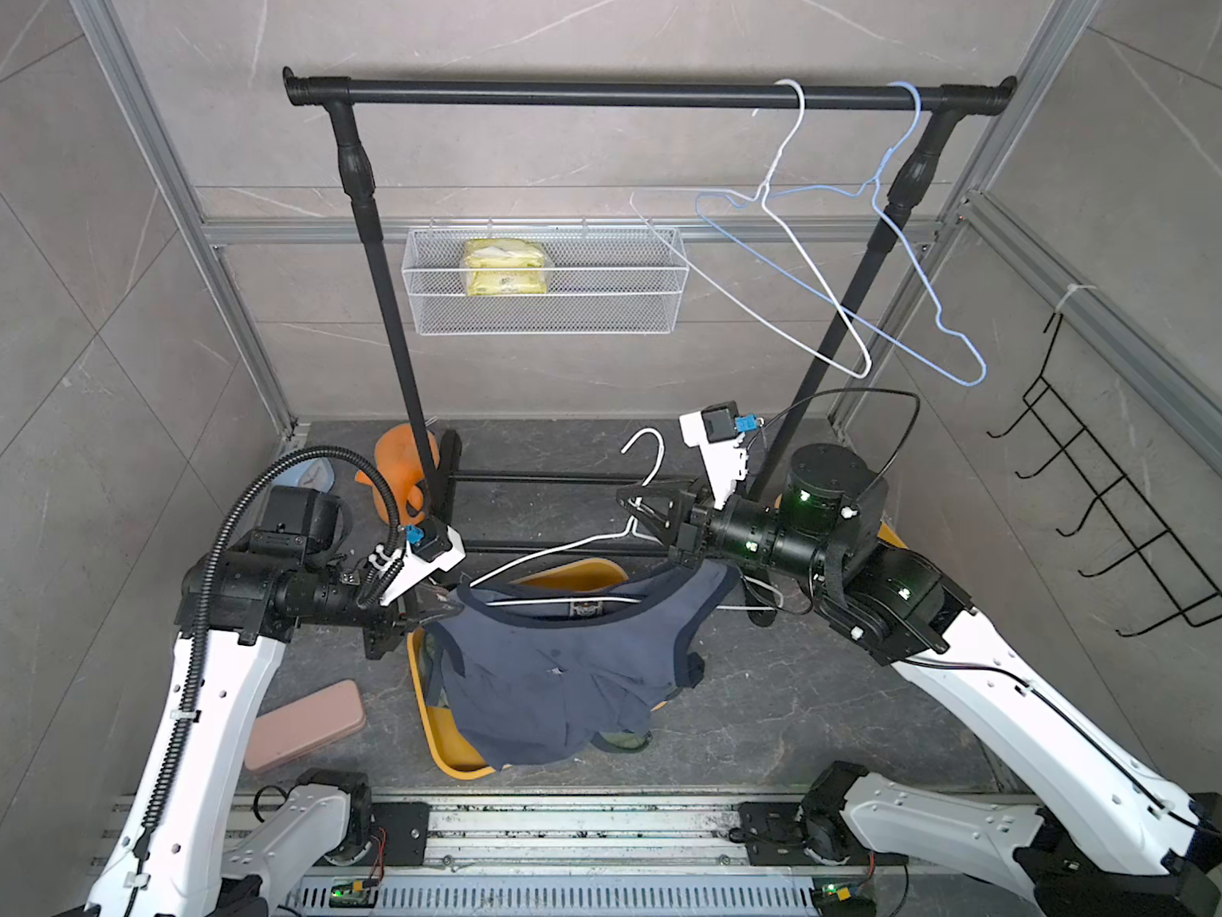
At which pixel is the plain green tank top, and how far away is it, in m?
(625, 739), 0.765 m
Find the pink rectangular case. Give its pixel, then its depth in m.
(278, 733), 0.844 m
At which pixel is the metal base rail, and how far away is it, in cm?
(483, 859), 74.6 cm
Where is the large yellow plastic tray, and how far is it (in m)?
(455, 753), 0.815 m
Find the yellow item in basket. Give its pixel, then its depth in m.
(495, 267), 0.887 m
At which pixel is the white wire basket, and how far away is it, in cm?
(489, 280), 87.9 cm
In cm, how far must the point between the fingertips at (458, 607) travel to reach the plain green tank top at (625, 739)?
31.4
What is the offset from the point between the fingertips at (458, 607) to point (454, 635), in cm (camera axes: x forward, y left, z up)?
2.2, 0.7, -3.8
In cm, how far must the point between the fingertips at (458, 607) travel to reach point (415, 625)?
9.3
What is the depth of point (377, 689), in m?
0.877
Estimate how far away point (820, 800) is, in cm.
66.0
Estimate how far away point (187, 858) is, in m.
0.371
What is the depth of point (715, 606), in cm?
65.8
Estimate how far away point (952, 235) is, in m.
0.928
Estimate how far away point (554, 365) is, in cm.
116.5
